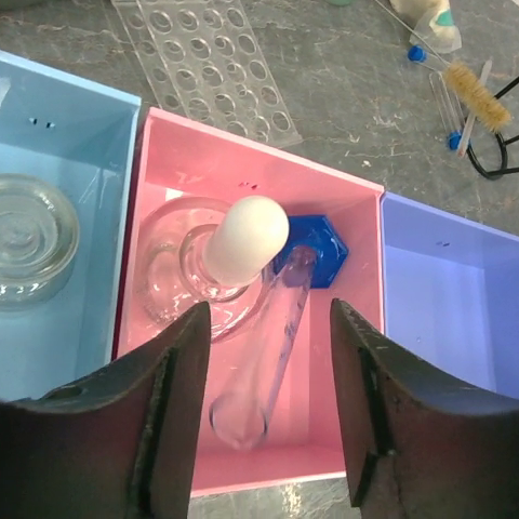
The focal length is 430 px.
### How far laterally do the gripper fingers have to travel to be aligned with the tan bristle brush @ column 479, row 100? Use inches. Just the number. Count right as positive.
8.6

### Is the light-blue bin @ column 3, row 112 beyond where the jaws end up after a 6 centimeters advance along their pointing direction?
yes

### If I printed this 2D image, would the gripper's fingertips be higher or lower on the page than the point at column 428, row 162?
lower

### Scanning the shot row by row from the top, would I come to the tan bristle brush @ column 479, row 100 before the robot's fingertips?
yes

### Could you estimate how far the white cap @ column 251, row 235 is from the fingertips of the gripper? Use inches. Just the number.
1.3

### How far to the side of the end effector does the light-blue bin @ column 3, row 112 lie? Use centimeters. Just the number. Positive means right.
-12.5

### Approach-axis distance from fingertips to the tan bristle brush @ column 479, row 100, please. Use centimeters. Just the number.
33.5

